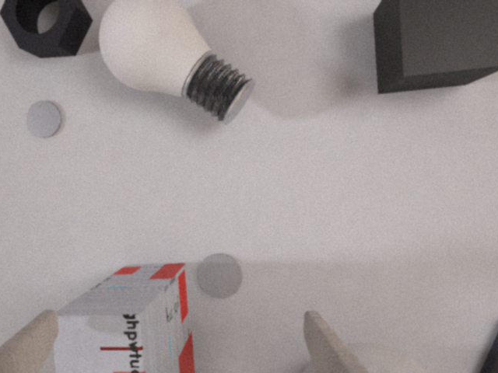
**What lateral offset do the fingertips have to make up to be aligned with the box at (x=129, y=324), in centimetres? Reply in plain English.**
The TCP must translate sideways to align with the box at (x=129, y=324), by 1.9 cm left.

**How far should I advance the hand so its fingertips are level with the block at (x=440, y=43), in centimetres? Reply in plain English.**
The block at (x=440, y=43) lies ahead of the gripper tips, along the gripper axis, by 4.3 cm.

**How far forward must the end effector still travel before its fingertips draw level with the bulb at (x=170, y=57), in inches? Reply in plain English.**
The axial distance from the jaws to the bulb at (x=170, y=57) is 2.4 in.

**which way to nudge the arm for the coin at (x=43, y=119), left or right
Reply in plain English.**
The coin at (x=43, y=119) lies to the gripper's left.

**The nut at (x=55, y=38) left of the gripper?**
yes

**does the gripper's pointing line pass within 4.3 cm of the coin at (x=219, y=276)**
yes

